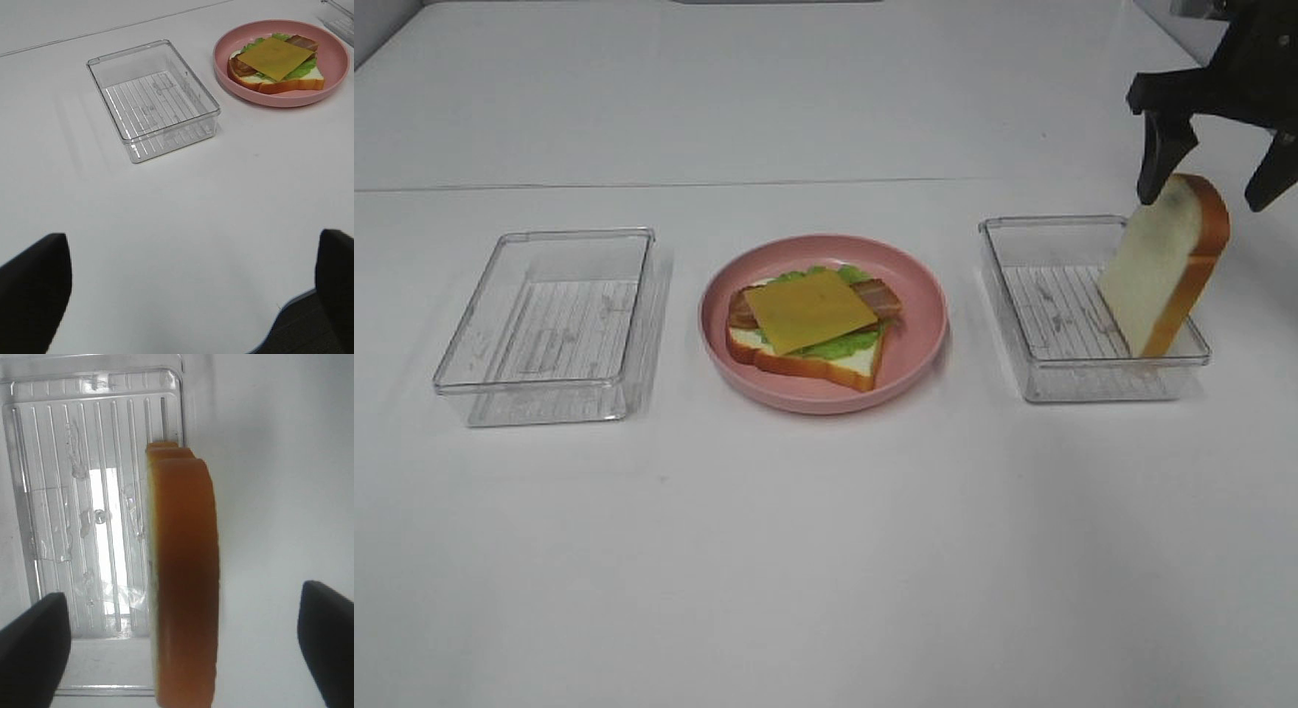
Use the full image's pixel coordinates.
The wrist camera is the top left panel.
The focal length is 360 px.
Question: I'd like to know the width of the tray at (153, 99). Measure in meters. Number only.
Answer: 0.138

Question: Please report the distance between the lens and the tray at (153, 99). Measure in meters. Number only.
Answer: 0.555

